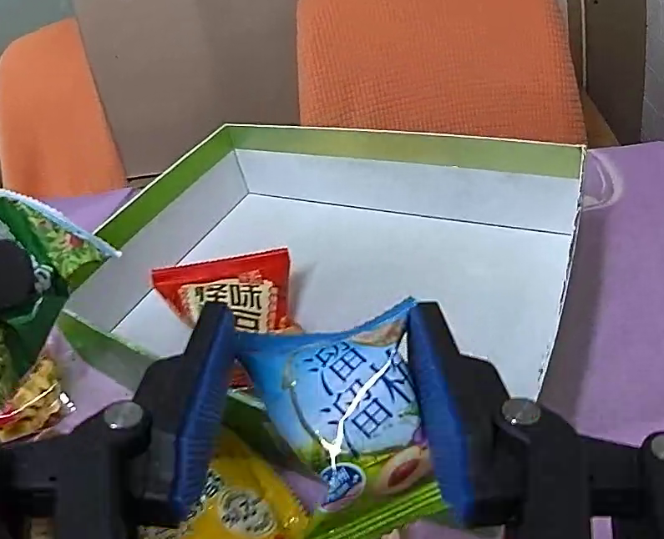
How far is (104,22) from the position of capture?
0.71 metres

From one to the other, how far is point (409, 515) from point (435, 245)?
0.25 metres

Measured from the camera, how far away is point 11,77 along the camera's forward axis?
864 mm

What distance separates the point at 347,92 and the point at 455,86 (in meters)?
0.14

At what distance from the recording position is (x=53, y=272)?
134 millimetres

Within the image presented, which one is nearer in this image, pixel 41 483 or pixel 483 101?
pixel 41 483

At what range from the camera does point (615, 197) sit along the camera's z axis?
1.084 ft

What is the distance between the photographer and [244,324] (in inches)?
11.20

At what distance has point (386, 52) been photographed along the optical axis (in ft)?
1.97

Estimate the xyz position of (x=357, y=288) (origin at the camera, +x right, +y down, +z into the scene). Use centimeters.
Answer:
(1.6, 1.2, 32.5)

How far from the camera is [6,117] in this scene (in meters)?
0.90

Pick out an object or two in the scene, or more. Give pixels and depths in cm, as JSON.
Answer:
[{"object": "light blue plum snack packet", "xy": [350, 405], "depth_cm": 10.5}, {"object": "yellow packet", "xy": [216, 530], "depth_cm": 17.4}, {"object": "box", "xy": [408, 146], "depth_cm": 32.8}]

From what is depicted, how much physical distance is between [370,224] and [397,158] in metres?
0.06

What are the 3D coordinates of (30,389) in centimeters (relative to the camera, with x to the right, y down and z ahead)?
(-18.4, 8.2, 27.5)

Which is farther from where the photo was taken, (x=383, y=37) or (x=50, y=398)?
(x=383, y=37)

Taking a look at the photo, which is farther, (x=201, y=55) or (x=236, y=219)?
(x=201, y=55)

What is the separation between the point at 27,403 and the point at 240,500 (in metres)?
0.17

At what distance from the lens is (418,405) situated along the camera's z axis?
10.5 cm
